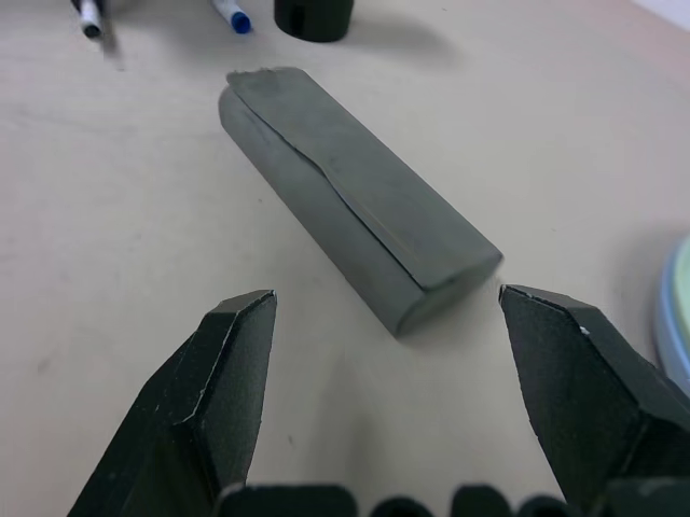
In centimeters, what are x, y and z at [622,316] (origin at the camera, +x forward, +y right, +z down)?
(18.7, 12.6, 2.6)

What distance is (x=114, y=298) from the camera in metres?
0.149

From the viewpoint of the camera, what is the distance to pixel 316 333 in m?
0.156

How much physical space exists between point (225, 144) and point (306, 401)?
0.141 metres

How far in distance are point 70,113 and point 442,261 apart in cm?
19.8

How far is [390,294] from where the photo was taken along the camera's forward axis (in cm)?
14.8

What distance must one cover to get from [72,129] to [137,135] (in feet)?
0.097

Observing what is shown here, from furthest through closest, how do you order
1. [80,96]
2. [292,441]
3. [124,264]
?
[80,96], [124,264], [292,441]

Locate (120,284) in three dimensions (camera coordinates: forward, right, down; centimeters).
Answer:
(15.3, -8.0, 1.0)

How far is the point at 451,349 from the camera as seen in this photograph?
0.162m

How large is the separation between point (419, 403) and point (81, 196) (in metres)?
0.159

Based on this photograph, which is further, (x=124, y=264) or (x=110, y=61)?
(x=110, y=61)

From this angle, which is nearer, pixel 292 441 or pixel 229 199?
pixel 292 441

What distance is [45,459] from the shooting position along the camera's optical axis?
0.375 feet

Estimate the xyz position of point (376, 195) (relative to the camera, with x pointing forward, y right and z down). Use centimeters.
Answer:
(16.7, 1.5, -2.5)

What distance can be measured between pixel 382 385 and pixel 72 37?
0.278 m

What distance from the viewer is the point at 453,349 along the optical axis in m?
0.162

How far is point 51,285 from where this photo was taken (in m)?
0.148

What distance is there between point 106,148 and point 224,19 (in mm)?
170

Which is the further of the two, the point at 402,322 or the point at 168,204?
the point at 168,204

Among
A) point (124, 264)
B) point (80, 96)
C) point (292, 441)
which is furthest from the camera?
point (80, 96)

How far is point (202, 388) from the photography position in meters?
0.064

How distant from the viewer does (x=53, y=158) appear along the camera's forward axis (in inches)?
7.43
